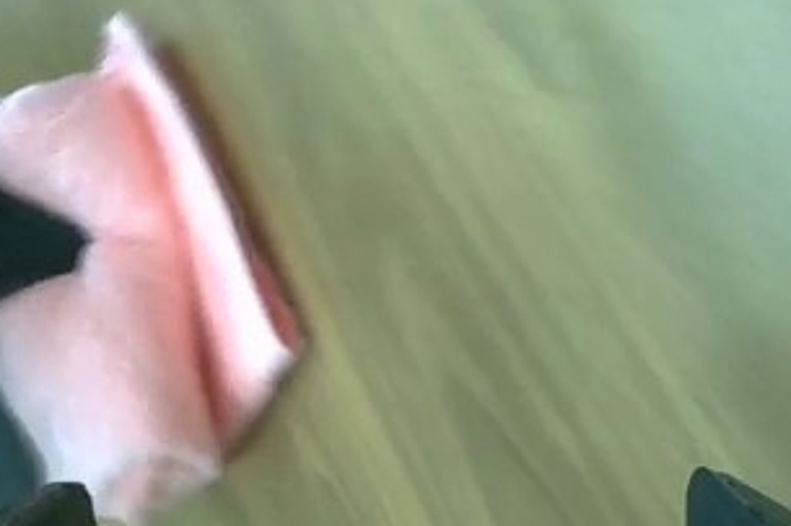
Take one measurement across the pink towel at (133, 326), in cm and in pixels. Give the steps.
Physical size: about 12.8 cm
Opposite edges: (7, 98), (216, 474)
Size in pixels = sqrt((216 - 7)^2 + (474 - 98)^2) = 430 px
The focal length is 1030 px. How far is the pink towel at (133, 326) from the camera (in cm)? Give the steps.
Depth = focal length * physical size / size in pixels = 1030 * 12.8 / 430 = 30.7 cm
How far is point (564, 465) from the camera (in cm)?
22.5
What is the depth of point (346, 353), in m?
0.272
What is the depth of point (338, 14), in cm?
25.0
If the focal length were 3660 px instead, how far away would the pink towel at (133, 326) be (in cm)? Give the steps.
Depth = focal length * physical size / size in pixels = 3660 * 12.8 / 430 = 108.9 cm
